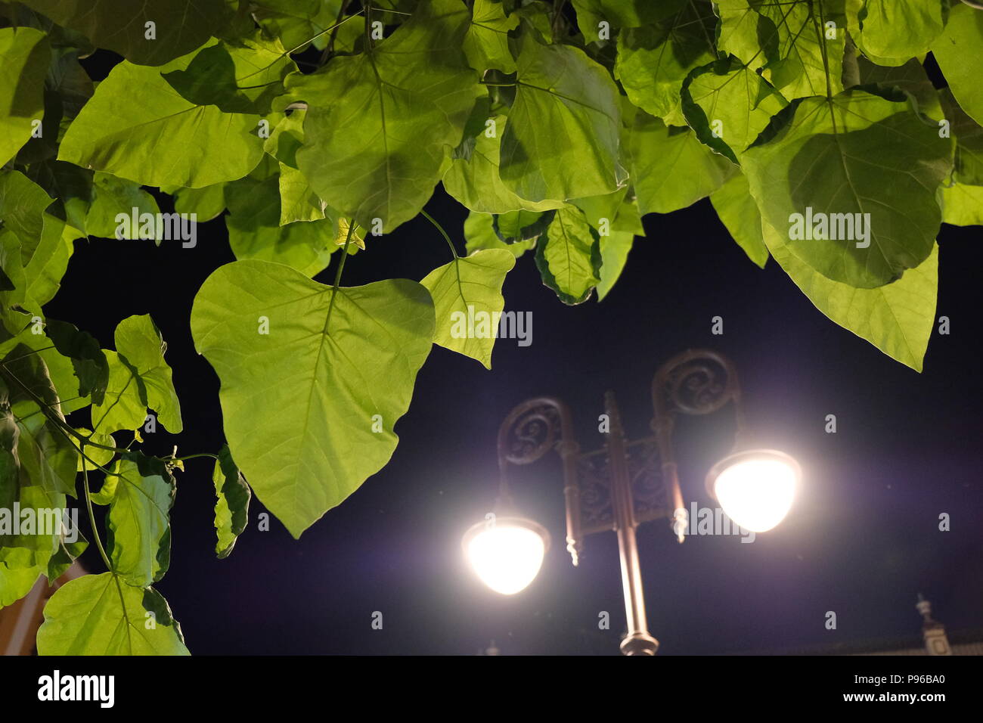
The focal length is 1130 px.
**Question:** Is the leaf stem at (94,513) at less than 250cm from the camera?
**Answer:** Yes.

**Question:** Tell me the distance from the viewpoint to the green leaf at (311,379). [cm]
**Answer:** That's 90.5cm.

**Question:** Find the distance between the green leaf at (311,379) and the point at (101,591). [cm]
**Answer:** 27.4cm

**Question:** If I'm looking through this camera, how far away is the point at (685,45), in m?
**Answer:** I'd say 0.933m.

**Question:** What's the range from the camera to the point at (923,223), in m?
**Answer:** The camera is 0.877m from the point at (923,223).

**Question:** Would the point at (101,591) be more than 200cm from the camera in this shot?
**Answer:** No.

